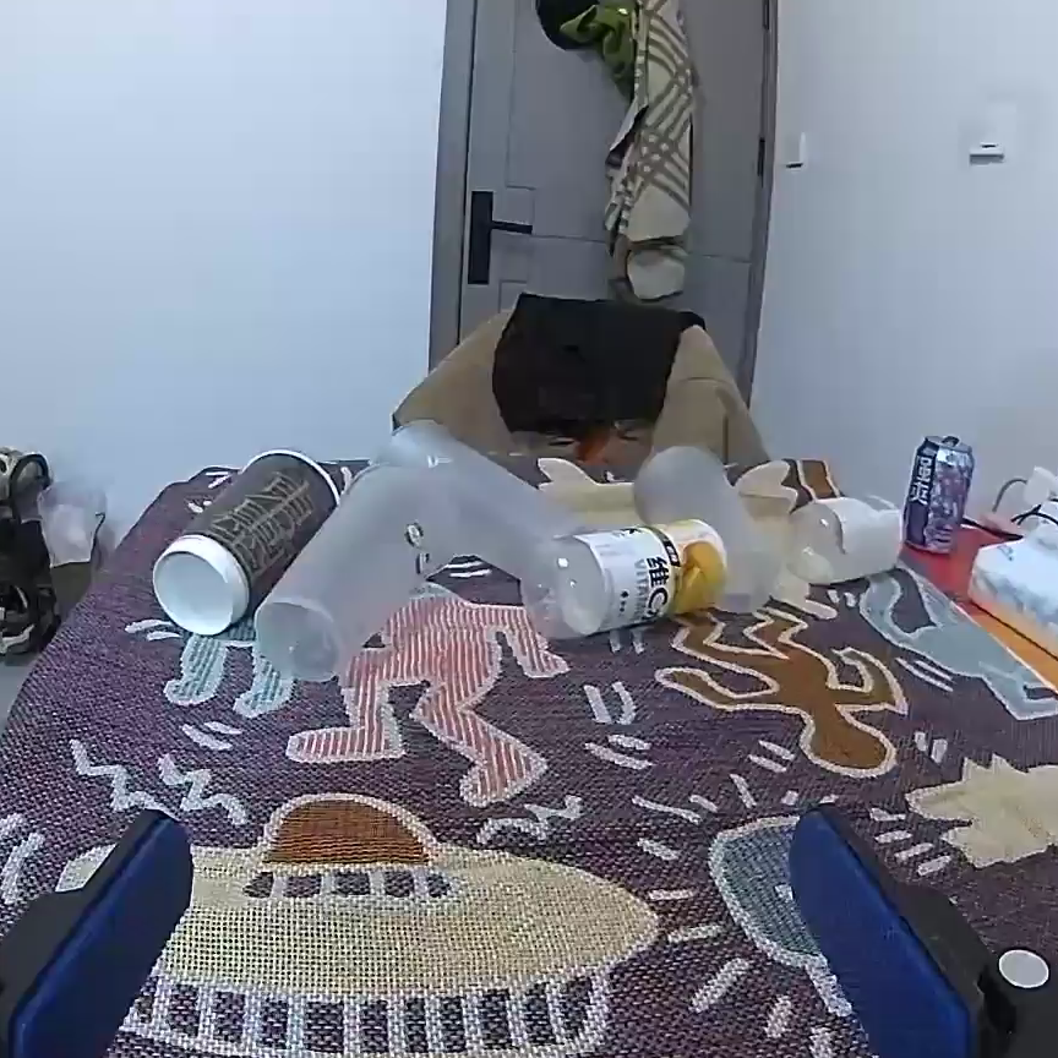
The dark printed cup at <273, 506> and the frosted cup at <388, 534> are 3.3 in apart.
From the image, the width of the frosted cup at <388, 534> is estimated at 2.6 in.
